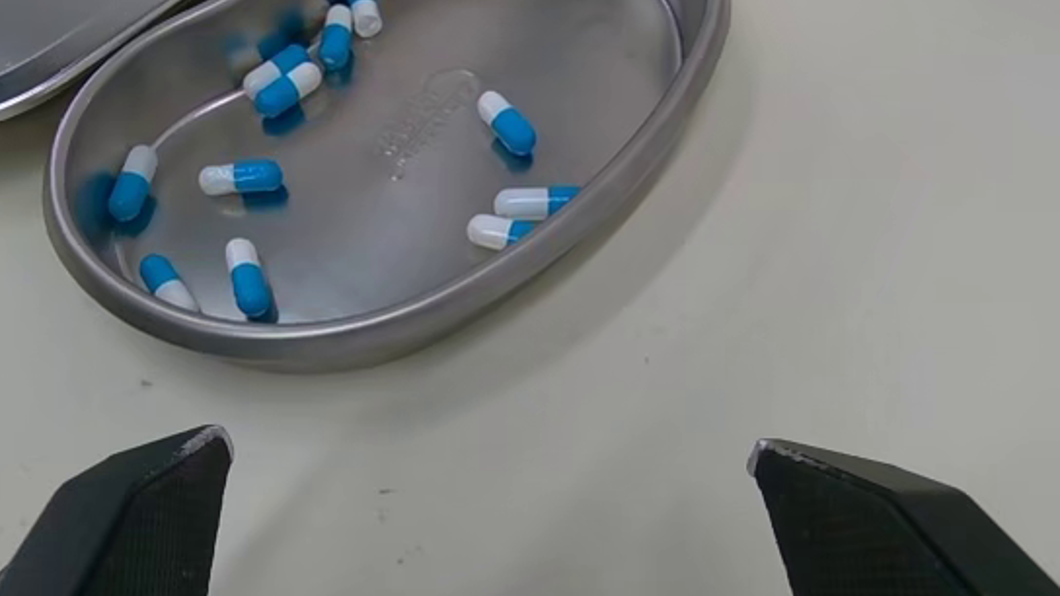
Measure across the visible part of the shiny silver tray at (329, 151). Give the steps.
Real size ~ 13.5 cm
Edges: (53, 151), (665, 151)
Apparent size = 665 - 53 = 612 px
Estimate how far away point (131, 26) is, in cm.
18.2
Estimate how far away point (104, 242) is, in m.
0.179
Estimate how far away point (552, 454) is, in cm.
15.4
